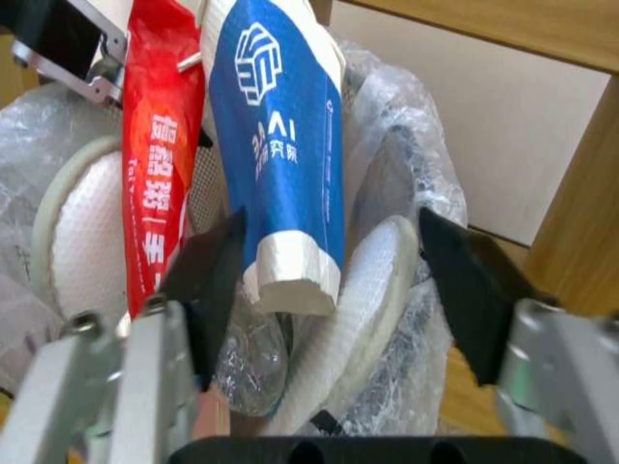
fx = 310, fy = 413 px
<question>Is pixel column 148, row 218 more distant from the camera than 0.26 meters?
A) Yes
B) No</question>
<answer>B)</answer>
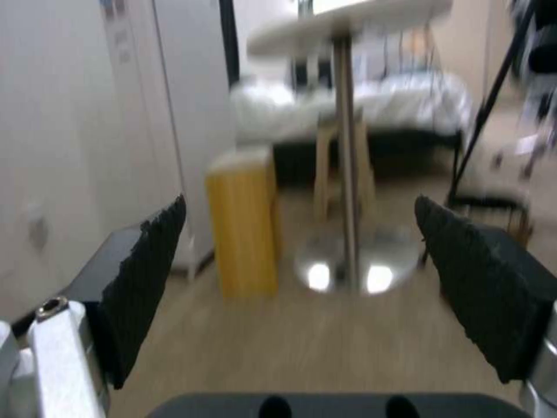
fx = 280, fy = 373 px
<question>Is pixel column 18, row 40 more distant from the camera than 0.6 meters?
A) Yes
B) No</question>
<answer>A)</answer>
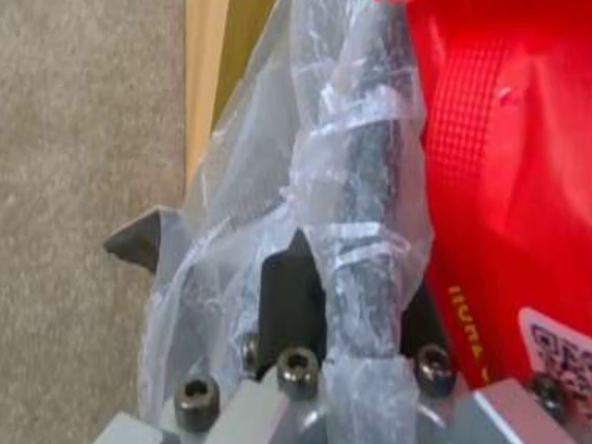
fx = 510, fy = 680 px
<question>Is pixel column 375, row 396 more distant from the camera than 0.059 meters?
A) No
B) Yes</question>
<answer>B)</answer>
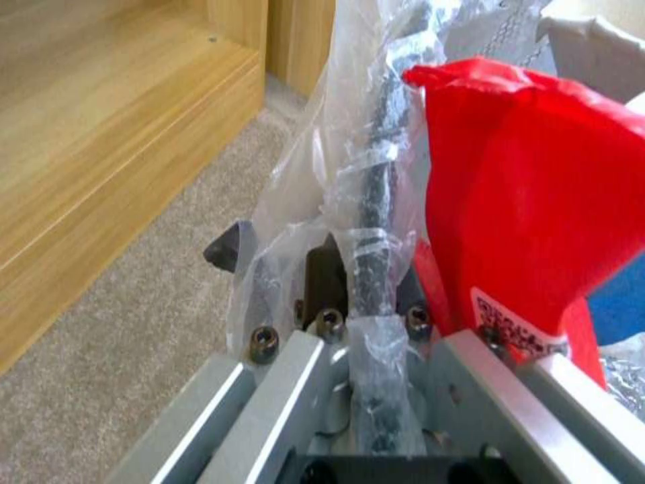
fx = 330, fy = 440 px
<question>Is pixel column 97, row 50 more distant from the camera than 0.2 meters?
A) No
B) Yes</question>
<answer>B)</answer>
